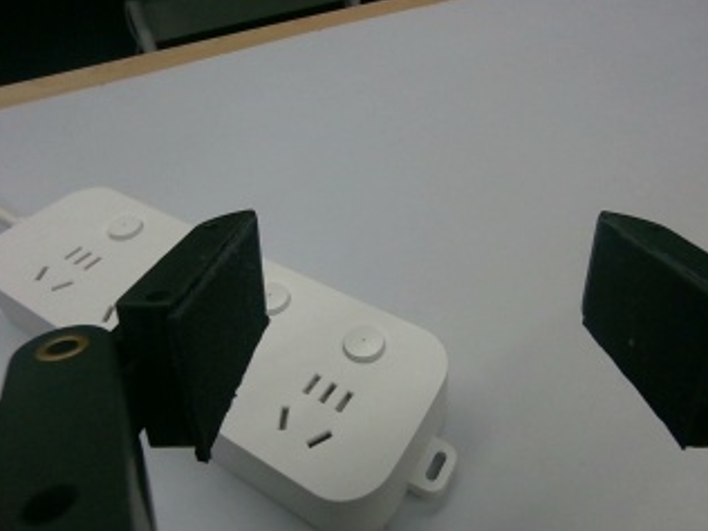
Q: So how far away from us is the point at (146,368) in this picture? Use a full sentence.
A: The camera's distance to the point at (146,368) comes out to 7.7cm.
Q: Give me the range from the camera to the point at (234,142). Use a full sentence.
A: Measured from the camera, the point at (234,142) is 33.7cm away.
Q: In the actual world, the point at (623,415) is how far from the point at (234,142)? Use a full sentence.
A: The direct distance between the point at (623,415) and the point at (234,142) works out to 28.1cm.
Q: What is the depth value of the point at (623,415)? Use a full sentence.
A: The point at (623,415) sits 17.8cm from the camera.
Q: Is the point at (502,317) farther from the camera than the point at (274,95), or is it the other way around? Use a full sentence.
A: Of the pair the point at (502,317) and the point at (274,95), the one farther out is the point at (274,95).
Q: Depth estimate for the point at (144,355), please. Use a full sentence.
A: From the viewpoint of this photo, the point at (144,355) is 7.6cm away.
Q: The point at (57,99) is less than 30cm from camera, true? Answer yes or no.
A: No.
